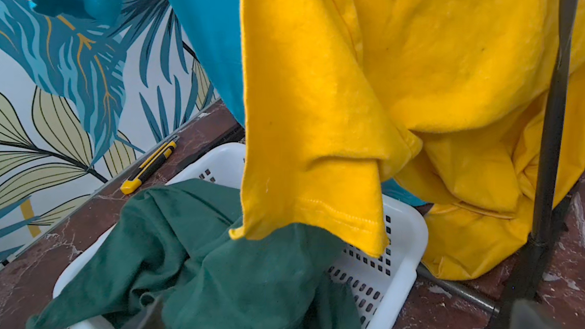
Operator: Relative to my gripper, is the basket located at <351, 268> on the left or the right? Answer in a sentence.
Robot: To center on the basket located at <351, 268>, the arm must translate right.
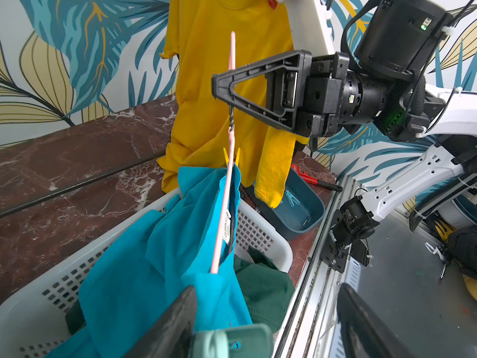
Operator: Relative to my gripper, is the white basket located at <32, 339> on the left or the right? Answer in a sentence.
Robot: To center on the white basket located at <32, 339>, the arm must translate left.
